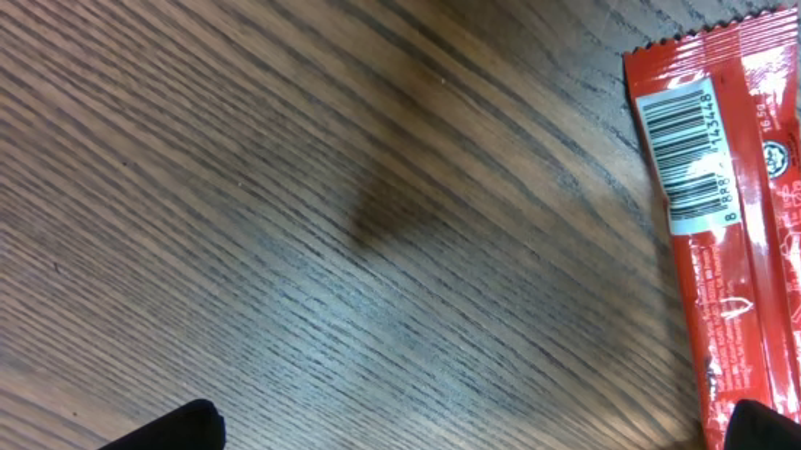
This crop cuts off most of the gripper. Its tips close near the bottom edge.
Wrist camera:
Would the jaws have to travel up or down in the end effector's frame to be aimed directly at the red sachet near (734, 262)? up
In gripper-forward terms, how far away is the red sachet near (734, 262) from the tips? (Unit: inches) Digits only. 1.2
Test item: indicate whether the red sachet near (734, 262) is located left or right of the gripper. right
